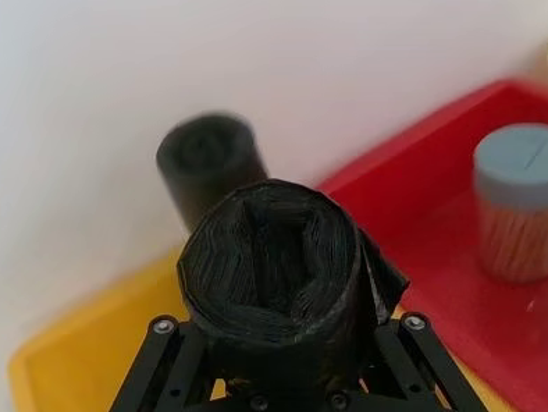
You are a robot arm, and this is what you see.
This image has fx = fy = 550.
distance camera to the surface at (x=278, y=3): 28.3 centimeters
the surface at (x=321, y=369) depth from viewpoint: 12.4 centimeters
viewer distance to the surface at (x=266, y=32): 28.6 centimeters
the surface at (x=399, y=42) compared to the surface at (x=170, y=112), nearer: the surface at (x=170, y=112)
